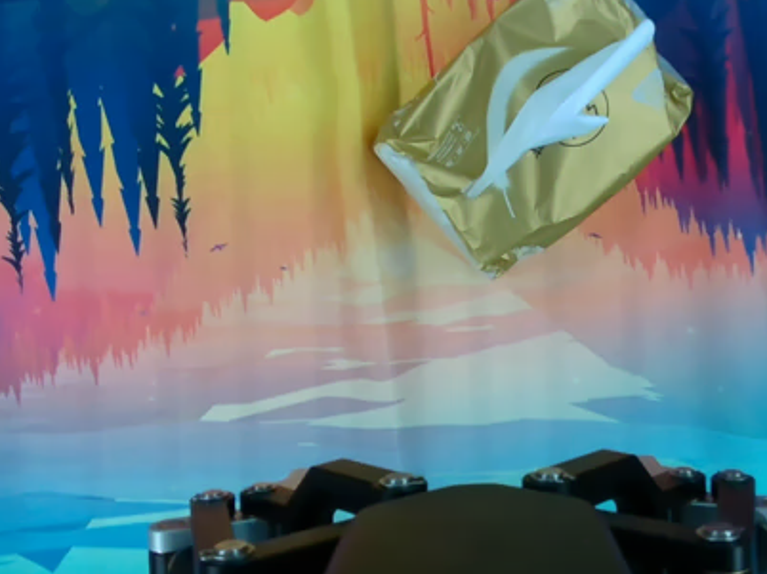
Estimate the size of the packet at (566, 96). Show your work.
Actual size: about 12.8 cm
Opposite edges: (433, 218), (649, 22)
Size in the image = sqrt((649 - 433)^2 + (218 - 22)^2) = 292 px
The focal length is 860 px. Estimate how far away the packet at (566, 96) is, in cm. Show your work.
Distance from the camera = focal length * actual size / size in the image = 860 * 12.8 / 292 = 37.7 cm
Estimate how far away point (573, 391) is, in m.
0.441
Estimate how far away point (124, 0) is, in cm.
43.4
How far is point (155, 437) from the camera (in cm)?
43.7
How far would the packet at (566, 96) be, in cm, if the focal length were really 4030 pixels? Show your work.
Distance from the camera = focal length * actual size / size in the image = 4030 * 12.8 / 292 = 176.7 cm
